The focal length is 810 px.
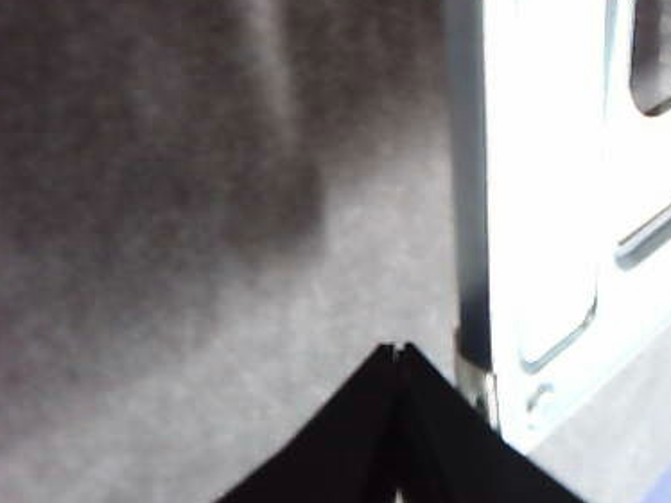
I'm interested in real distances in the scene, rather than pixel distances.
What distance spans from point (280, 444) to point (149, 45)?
3.14 inches

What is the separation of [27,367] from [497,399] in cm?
6.1

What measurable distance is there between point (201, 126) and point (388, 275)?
0.180ft

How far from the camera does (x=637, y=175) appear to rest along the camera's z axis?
0.112m

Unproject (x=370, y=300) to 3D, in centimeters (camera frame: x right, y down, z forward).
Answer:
(0.7, 0.9, 15.5)

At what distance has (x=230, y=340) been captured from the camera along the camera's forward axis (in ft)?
0.441

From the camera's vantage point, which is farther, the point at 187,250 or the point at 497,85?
the point at 187,250

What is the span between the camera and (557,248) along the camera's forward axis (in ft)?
0.331

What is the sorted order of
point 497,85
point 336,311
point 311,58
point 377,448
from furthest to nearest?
point 336,311
point 311,58
point 377,448
point 497,85

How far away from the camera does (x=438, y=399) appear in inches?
4.27

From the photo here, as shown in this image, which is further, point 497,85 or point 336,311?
point 336,311

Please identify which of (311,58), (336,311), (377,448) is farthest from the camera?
(336,311)

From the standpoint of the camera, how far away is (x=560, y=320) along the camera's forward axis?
10.7cm

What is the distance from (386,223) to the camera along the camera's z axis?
14.9 cm

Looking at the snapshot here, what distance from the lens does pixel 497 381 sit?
10.2 centimetres

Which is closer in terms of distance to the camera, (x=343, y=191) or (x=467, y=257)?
(x=467, y=257)

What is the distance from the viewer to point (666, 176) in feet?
0.387

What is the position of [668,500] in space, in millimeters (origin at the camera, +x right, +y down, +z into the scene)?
(157, 117, 382)

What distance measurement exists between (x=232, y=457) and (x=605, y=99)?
0.292 feet

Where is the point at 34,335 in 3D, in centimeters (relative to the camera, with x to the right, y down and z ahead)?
(-3.9, 1.1, 11.0)

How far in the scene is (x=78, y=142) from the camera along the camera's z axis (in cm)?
10.3

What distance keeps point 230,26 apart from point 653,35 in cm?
11.6
